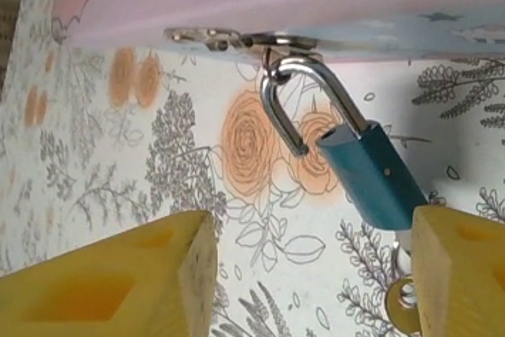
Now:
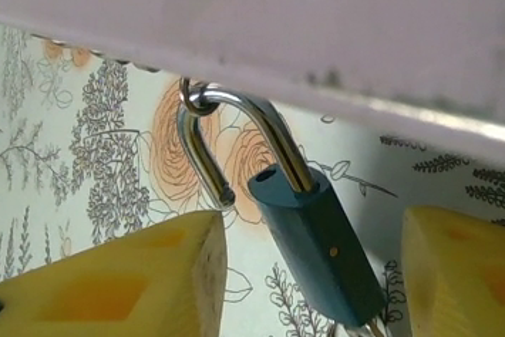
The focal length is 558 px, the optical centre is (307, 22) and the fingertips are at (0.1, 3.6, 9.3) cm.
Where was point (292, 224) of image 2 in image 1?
[353, 158]
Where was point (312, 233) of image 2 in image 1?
[370, 155]
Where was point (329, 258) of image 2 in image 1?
[384, 176]
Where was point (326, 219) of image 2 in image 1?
[380, 147]
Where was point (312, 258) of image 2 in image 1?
[370, 183]
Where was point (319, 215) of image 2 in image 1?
[374, 143]
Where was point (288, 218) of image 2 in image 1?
[349, 154]
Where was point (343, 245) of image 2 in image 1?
[394, 166]
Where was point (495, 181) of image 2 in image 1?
[500, 110]
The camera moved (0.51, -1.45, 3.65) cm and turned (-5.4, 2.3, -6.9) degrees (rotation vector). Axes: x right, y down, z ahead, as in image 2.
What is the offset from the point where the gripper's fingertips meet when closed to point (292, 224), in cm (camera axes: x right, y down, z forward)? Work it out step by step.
In image 1: (353, 158)
Lens distortion: small
Corrected for the turn = (353, 158) rotated by (5.4, -2.3, 6.9) degrees = (317, 106)
Shift in y = 106 - 224 = -118 px
Pixels from centre = 106 - 22 = 84 px
Depth = (focal length × move down - pixels from centre × move ahead) / shift = (558 × (-1.45) - 84 × 3.65) / (-118) = (-809.1 - 306.6) / (-118) = -1115.7 / (-118) = 9.5 cm
Right of the camera = (x - centre x) × depth / focal length = (292 - 307) × 9.5 / 558 = -0.3 cm
Down from the camera = (y - centre y) × depth / focal length = (224 - 22) × 9.5 / 558 = 3.4 cm
Offset = (right, down, depth) - fingertips = (-0.3, 3.4, 9.5) - (0.1, 3.6, 9.3) = (-0.4, -0.2, 0.2) cm
If I closed now, would that point be between the fingertips? yes
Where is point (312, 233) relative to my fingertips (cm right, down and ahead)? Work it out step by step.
In image 1: (370, 155)
Lens distortion: small
Corrected for the turn = (370, 155) rotated by (5.4, -2.3, 6.9) degrees = (334, 105)
Shift in y = 105 - 233 = -128 px
Pixels from centre = 105 - 22 = 83 px
Depth = (focal length × move down - pixels from centre × move ahead) / shift = (558 × (-1.45) - 83 × 3.65) / (-128) = (-809.1 - 302.95) / (-128) = -1112.05 / (-128) = 8.7 cm
Right of the camera = (x - centre x) × depth / focal length = (312 - 307) × 8.7 / 558 = 0.1 cm
Down from the camera = (y - centre y) × depth / focal length = (233 - 22) × 8.7 / 558 = 3.3 cm
Offset = (right, down, depth) - fingertips = (0.1, 3.3, 8.7) - (0.1, 3.6, 9.3) = (0.0, -0.3, -0.6) cm
If I closed now, would that point be between the fingertips? yes
